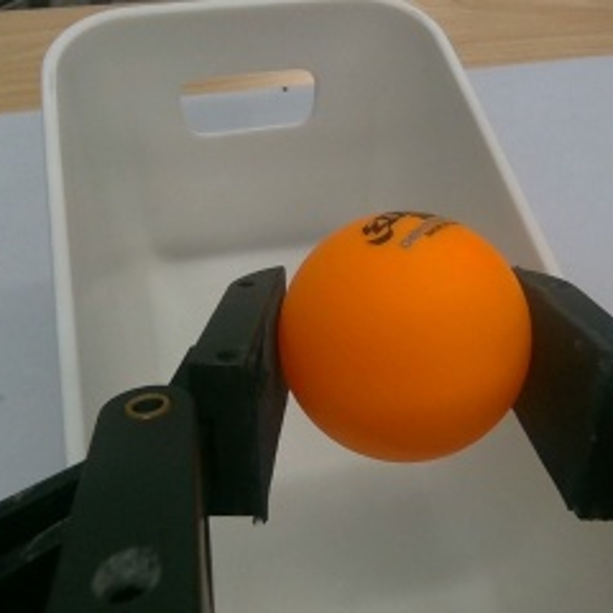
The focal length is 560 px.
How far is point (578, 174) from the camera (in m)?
0.26
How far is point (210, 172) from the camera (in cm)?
18.7
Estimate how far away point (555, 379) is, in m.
0.09
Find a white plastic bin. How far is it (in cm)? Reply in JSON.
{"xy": [187, 210], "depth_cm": 19.7}
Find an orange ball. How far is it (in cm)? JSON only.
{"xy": [404, 323], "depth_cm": 7.9}
